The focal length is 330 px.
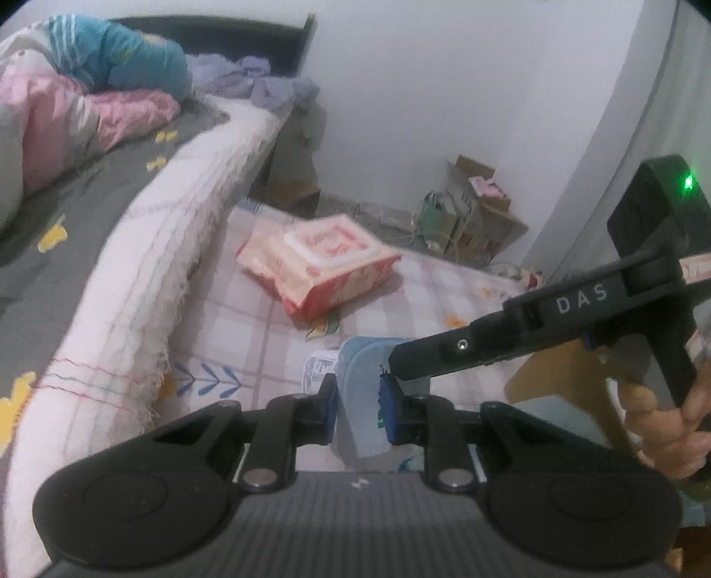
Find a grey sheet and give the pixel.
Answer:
(80,196)

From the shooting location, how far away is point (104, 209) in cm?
32.3

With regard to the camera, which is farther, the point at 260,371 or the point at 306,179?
the point at 306,179

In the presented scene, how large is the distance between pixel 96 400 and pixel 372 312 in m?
0.33

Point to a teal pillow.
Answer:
(133, 54)

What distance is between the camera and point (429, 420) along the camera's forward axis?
8.9 centimetres

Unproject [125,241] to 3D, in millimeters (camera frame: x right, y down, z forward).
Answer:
(-245, -65, 277)

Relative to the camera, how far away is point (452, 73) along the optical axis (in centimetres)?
146.9

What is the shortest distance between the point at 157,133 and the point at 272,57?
1094 mm

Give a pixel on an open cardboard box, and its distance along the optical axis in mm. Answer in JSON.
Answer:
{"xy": [480, 209], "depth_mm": 1614}

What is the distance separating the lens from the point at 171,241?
28.9 cm

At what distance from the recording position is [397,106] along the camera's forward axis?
5.236 feet

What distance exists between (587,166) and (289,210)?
1.48 m

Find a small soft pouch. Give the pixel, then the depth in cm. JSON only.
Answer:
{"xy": [362, 383], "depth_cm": 14.9}

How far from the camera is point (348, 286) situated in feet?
1.27

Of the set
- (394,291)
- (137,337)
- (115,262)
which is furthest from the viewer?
(394,291)

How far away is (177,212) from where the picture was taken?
1.080ft

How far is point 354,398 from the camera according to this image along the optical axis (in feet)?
0.48

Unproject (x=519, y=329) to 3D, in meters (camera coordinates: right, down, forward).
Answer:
(0.062, 0.010, 0.119)

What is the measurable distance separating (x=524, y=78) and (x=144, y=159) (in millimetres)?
2003

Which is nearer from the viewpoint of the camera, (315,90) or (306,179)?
(315,90)
